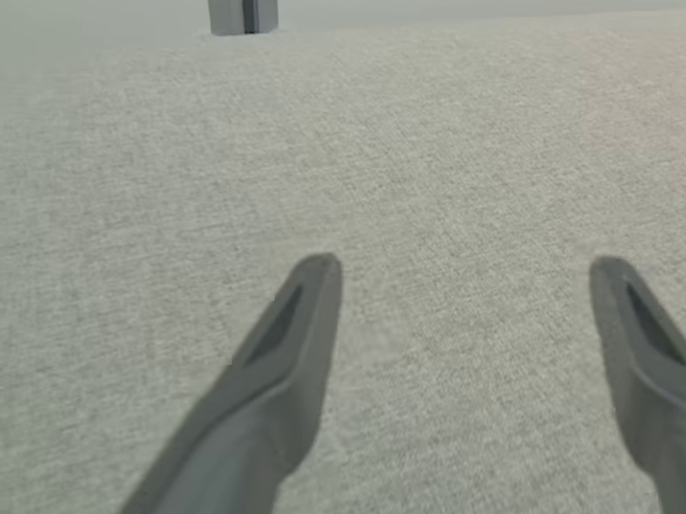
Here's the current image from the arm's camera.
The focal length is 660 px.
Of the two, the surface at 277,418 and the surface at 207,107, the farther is the surface at 207,107.
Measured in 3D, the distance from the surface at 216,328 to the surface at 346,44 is 7.8 inches.
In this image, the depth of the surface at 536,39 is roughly 13.7 inches.
